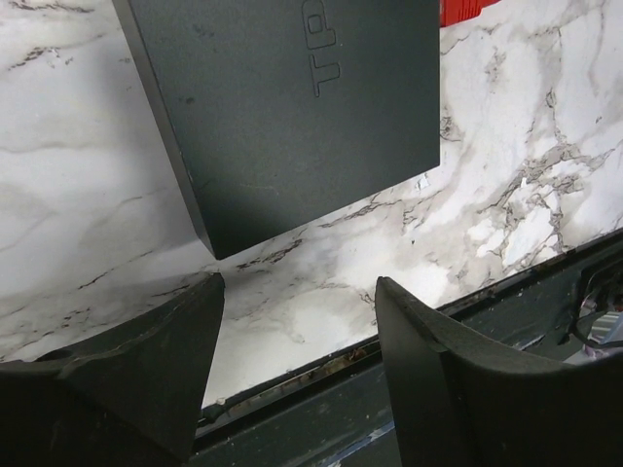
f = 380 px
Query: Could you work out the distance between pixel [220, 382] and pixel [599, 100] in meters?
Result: 0.296 meters.
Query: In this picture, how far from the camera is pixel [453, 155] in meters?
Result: 0.198 meters.
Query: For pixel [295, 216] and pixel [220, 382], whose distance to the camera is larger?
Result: Pixel [220, 382].
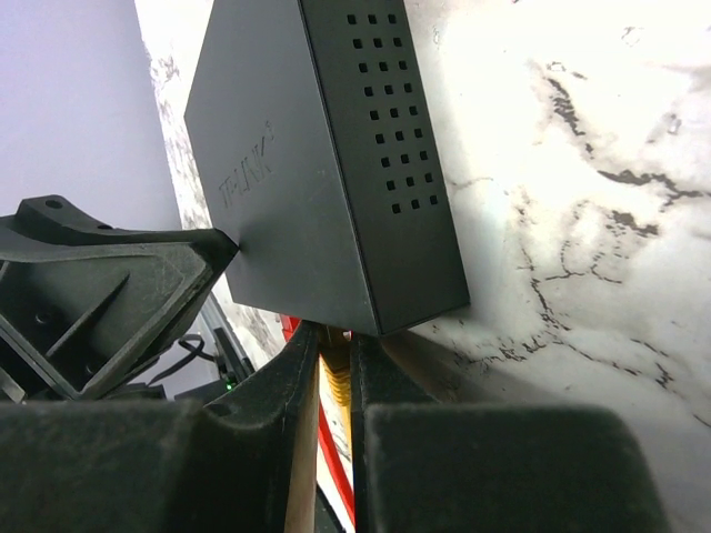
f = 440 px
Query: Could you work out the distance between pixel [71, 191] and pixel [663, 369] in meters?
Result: 0.625 meters.
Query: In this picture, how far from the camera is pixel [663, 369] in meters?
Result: 0.065 meters.
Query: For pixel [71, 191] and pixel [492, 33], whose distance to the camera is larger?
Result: Pixel [71, 191].
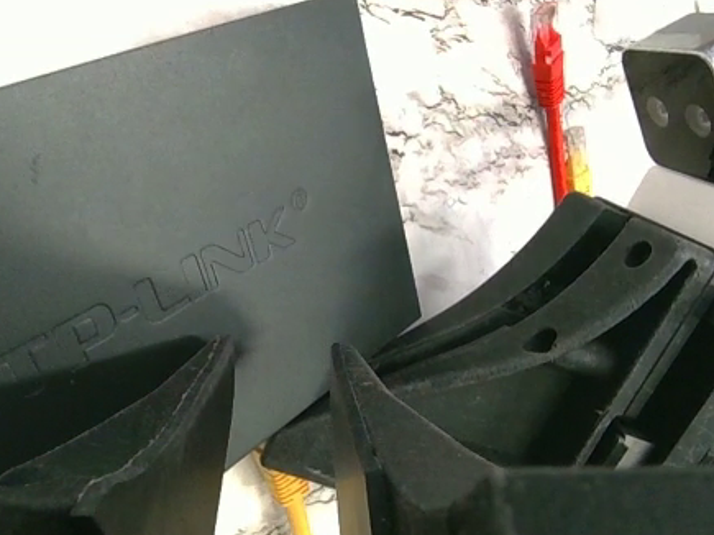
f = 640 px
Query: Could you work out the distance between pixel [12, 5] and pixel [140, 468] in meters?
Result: 0.108 meters.
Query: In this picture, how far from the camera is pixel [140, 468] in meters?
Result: 0.074 meters.
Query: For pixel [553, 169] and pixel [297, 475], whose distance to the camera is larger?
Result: Pixel [553, 169].
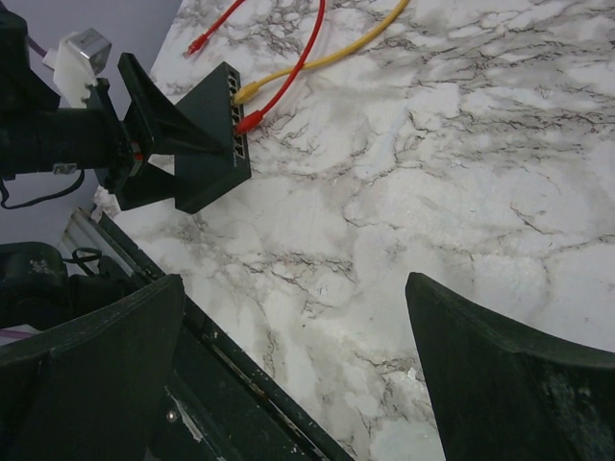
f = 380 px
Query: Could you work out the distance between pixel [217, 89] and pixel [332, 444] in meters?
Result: 0.381 meters.
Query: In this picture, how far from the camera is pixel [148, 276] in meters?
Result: 0.478 meters.
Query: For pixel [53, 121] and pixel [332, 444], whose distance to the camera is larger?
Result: Pixel [53, 121].
